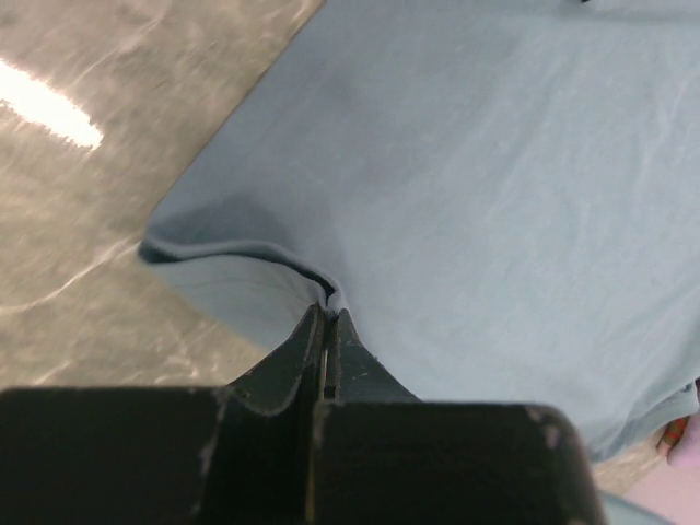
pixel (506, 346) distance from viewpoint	0.365 m
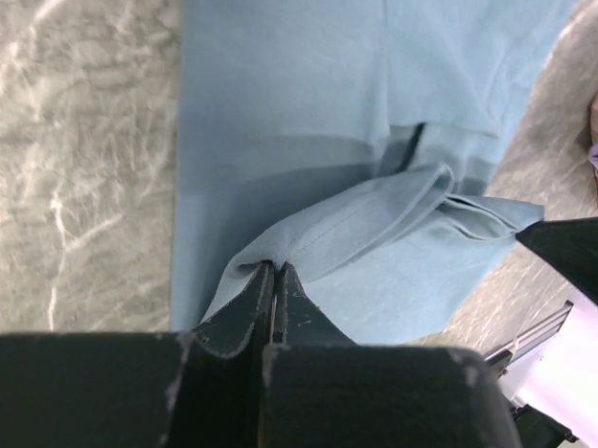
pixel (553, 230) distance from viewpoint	0.260 m
